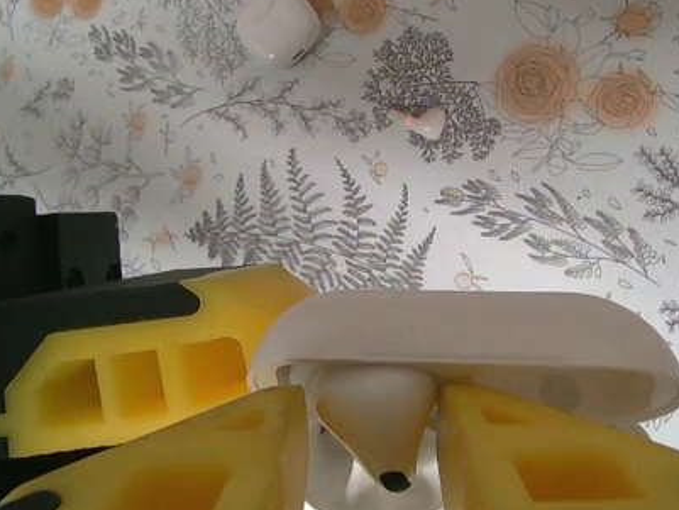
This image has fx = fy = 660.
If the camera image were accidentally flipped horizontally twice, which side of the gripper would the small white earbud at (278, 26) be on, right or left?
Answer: Left.
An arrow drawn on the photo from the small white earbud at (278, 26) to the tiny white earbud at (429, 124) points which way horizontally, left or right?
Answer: Right.
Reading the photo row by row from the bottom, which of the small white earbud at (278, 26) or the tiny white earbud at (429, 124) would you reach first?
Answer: The tiny white earbud.
